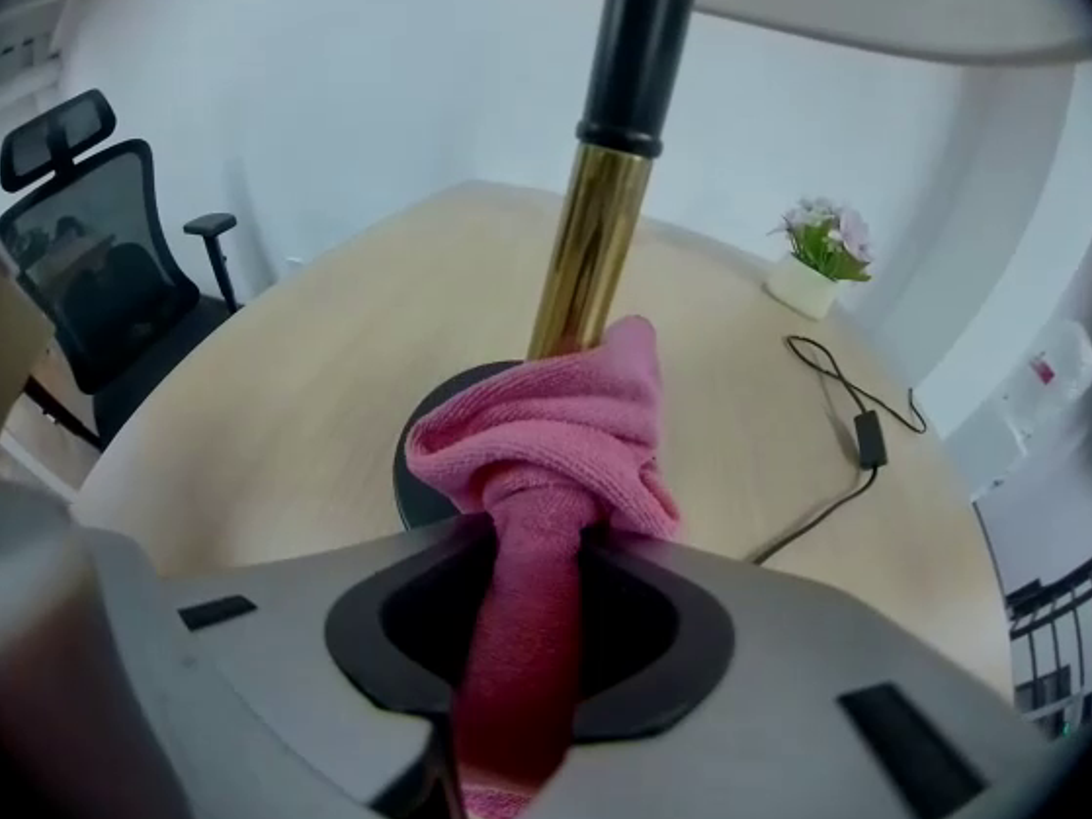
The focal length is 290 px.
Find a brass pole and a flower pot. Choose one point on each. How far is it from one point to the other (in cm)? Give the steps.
Brass pole: pixel (610, 178), depth ≈ 5.4 cm
Flower pot: pixel (792, 284), depth ≈ 40.8 cm
Offset across the image ≈ 44.6 cm
Depth offset = 40.8 - 5.4 = 35.4 cm
Distance = √(offset across the image² + depth offset²) = √(44.6² + 35.4²) = 56.9 cm
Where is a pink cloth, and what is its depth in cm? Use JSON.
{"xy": [549, 446], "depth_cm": 9.4}
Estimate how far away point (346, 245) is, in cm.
32.4
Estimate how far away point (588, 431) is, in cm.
9.9
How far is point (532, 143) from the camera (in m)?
0.594
